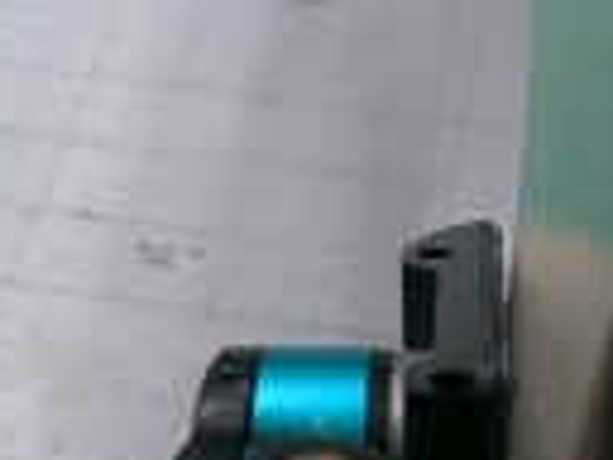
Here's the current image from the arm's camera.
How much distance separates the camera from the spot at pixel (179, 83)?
about 26.6 centimetres
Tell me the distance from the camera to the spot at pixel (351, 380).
about 8.5 centimetres
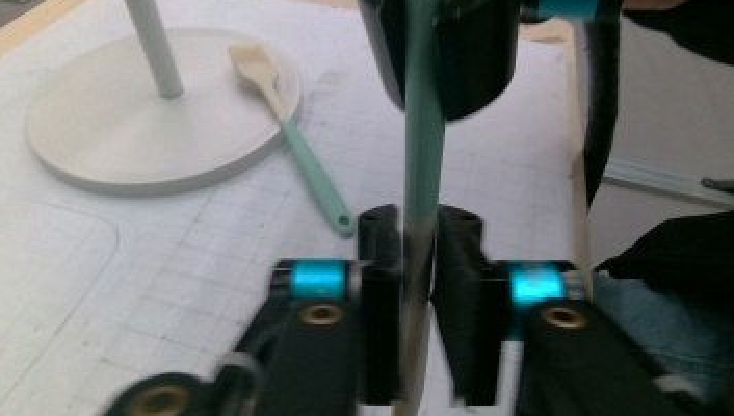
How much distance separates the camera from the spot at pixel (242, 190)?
about 31.1 centimetres
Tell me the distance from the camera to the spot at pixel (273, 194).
about 31.0 centimetres
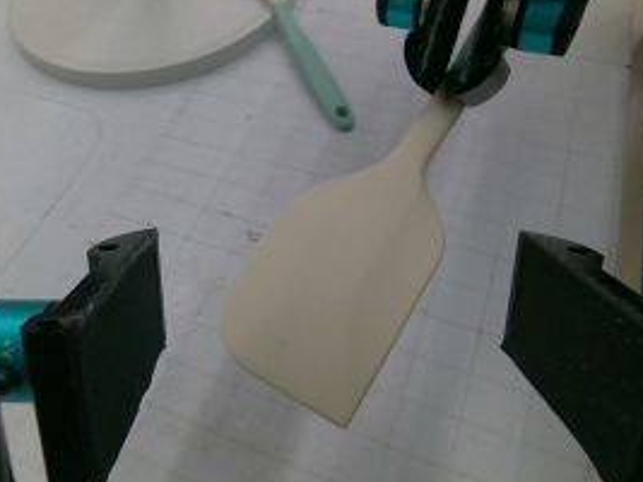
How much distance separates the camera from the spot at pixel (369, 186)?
about 14.0 centimetres
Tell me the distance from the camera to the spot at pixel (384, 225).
about 13.3 centimetres
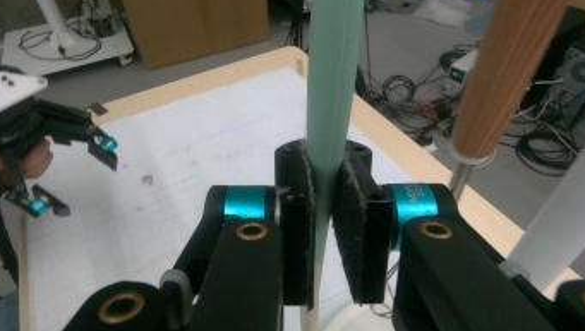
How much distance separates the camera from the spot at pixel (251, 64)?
about 80.4 centimetres
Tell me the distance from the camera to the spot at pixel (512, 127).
about 160.0 centimetres
